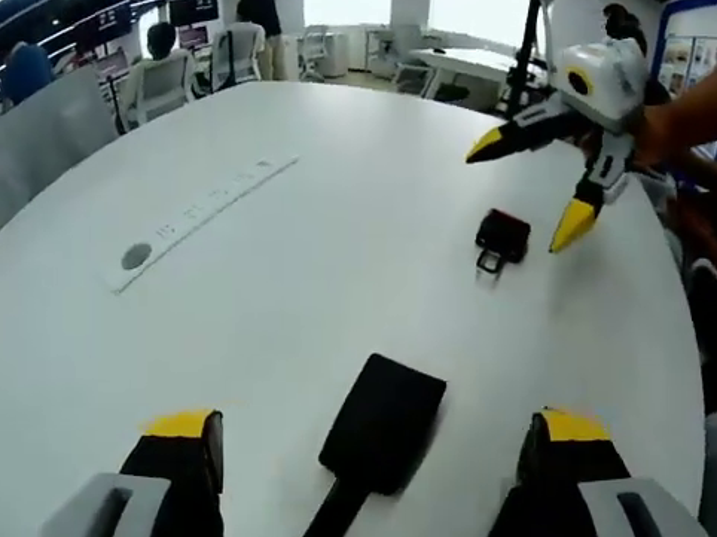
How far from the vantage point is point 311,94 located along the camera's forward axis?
0.692 meters

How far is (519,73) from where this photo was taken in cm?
66.7

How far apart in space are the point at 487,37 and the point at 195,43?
3371mm

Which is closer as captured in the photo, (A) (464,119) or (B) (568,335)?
(B) (568,335)

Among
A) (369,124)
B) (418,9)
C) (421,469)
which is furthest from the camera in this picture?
(418,9)

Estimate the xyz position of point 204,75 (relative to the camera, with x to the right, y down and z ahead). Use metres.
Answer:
(-1.435, -1.759, 2.242)

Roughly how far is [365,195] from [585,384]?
29.2 centimetres

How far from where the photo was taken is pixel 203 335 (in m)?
0.220

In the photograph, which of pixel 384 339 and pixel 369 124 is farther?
pixel 369 124

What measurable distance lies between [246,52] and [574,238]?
2918 millimetres

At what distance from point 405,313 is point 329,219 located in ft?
0.440

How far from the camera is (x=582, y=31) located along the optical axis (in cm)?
202.6

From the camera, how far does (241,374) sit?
0.655 ft

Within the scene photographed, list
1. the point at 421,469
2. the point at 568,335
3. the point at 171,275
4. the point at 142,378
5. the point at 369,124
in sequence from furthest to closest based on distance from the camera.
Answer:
1. the point at 369,124
2. the point at 171,275
3. the point at 568,335
4. the point at 142,378
5. the point at 421,469

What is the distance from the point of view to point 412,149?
1.468 feet

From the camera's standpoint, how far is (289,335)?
0.223 meters

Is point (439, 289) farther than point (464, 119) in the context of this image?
No

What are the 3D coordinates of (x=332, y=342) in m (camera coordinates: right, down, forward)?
(-0.019, 0.053, 0.220)

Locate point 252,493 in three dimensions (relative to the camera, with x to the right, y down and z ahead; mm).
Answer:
(-64, 132, 143)

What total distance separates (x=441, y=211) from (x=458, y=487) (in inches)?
10.53

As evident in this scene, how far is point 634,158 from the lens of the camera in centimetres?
18.8

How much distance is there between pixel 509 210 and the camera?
339 millimetres

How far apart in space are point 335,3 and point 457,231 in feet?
16.192
